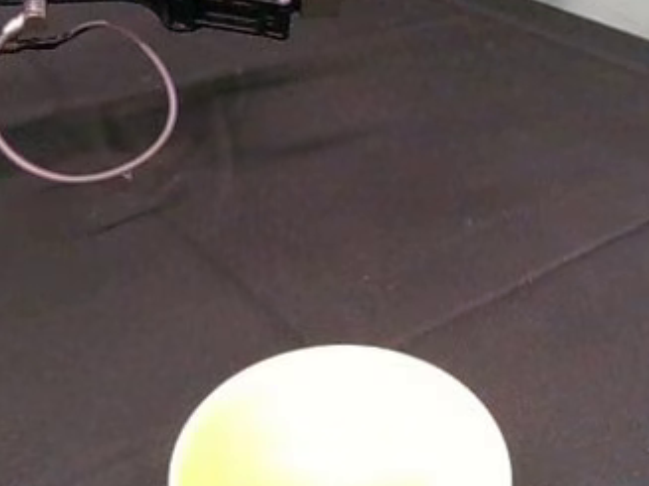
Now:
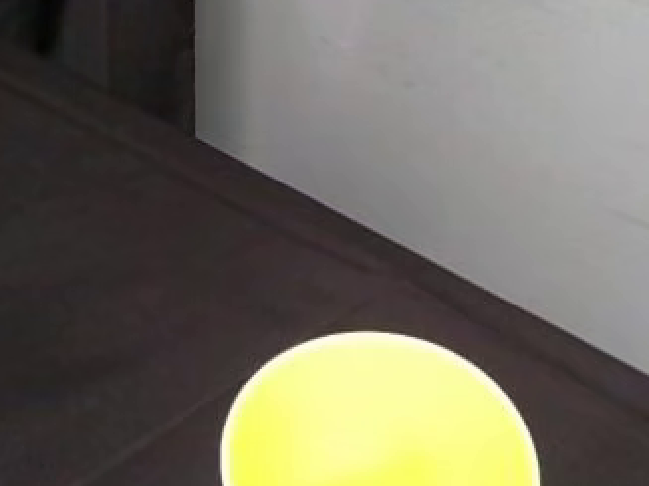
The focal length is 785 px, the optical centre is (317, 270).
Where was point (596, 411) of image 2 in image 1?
out of view
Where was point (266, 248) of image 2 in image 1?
out of view
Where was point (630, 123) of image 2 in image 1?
out of view
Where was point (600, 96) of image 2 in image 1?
out of view
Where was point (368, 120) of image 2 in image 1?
out of view
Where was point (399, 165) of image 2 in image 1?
out of view
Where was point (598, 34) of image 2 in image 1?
out of view
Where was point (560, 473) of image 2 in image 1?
out of view
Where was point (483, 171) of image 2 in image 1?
out of view
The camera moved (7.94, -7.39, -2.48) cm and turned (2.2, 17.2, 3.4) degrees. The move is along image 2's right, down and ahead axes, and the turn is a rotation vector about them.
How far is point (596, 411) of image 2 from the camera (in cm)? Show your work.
Same point in image 1: out of view, so can't triangulate
Estimated depth ≈ 40.8 cm
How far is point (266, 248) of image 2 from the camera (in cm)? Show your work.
Same point in image 1: out of view, so can't triangulate
Estimated depth ≈ 51.4 cm
